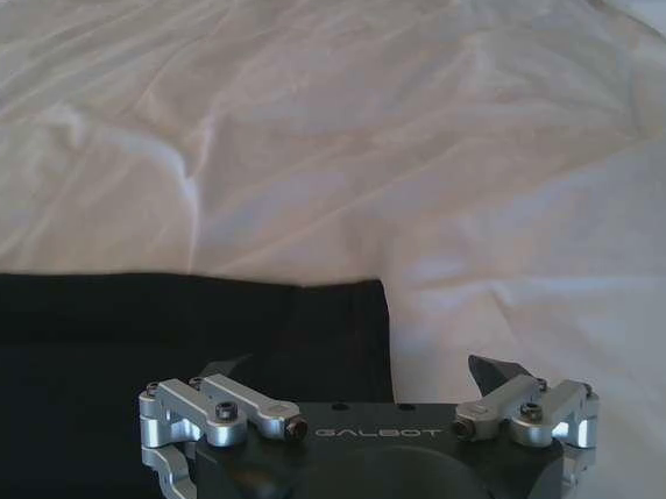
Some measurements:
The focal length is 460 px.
I want to know how far the point at 227,88 is from the camera. (in cm) A rough figure will do. -> 53 centimetres or so.
What's the z-distance of the point at 97,451 from the camera? (in cm) A rough figure will do. -> The point at 97,451 sits about 22 centimetres away.
More than 100 centimetres between the camera and the point at 185,102? -> No
Based on this photo, what's the distance between the point at 654,113 and the point at 227,88? (in cm) A rough figure will do. -> 47 centimetres
What's the z-distance of the point at 29,113 from the camera? (in cm) A rough figure will do. -> It's 50 centimetres away.
How do the point at 654,113 and the point at 126,270 compare, which is closer to the camera? -> The point at 126,270 is closer to the camera.
